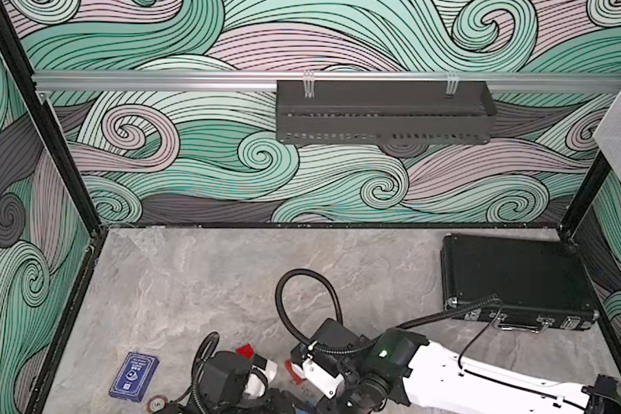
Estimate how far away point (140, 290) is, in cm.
111.3
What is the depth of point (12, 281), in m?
0.955
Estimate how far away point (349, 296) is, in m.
1.102
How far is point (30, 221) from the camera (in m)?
1.018
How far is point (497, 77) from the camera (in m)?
0.976
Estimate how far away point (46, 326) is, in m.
1.068
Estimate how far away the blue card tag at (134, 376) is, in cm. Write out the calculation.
Physical size ≈ 9.4 cm
Edge pixels: (125, 400), (143, 352)
Apparent size = √((143 - 125)² + (400 - 352)²) = 51 px
Focal length ≈ 500 px
Depth = focal length · physical size / apparent size = 500 · 9.4 / 51 = 92.2 cm
